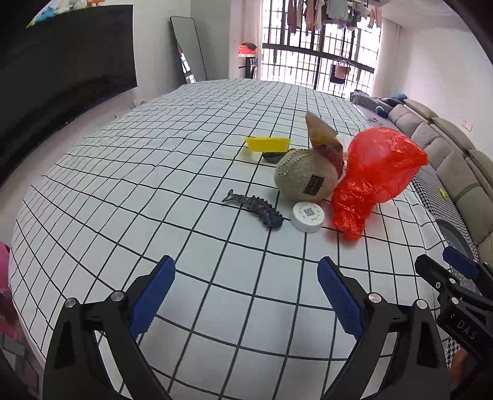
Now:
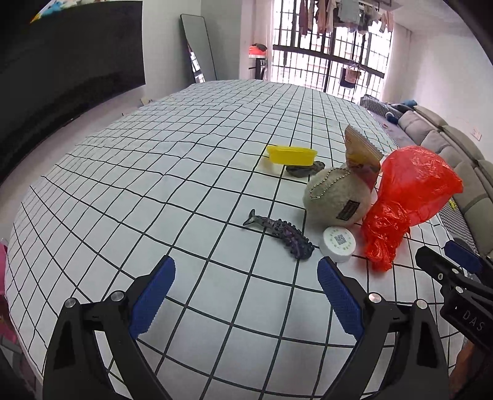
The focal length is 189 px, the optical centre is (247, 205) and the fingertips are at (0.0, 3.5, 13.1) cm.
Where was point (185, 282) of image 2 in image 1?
[171, 250]
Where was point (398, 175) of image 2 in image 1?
[361, 153]
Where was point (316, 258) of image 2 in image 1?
[287, 229]
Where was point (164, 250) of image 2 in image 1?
[155, 225]
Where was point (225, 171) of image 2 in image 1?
[209, 161]
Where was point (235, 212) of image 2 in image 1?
[216, 193]
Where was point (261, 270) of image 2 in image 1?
[237, 238]
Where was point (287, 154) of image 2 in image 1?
[263, 142]
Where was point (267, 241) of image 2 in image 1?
[243, 215]
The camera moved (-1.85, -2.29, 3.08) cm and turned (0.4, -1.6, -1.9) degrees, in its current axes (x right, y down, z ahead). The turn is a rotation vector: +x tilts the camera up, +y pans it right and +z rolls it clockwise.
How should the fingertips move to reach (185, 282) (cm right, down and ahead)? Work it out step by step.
Match in image 1: (171, 250)
Lens distortion: too large to triangulate
Estimated depth ≈ 14.5 cm
Right of the camera ≈ -5.3 cm
Down from the camera ≈ 6.6 cm
Offset = (right, down, depth) − fingertips = (-5.3, 6.6, 14.5) − (0.0, 3.5, 13.1) = (-5.3, 3.1, 1.4) cm
Would closing now pinch that exact spot? no
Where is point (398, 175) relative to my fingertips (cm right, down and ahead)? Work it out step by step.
Match in image 1: (361, 153)
Lens distortion: too large to triangulate
Estimated depth ≈ 14.2 cm
Right of the camera ≈ 15.0 cm
Down from the camera ≈ -3.0 cm
Offset = (right, down, depth) − fingertips = (15.0, -3.0, 14.2) − (0.0, 3.5, 13.1) = (15.0, -6.5, 1.1) cm
Would closing now pinch that exact spot? no
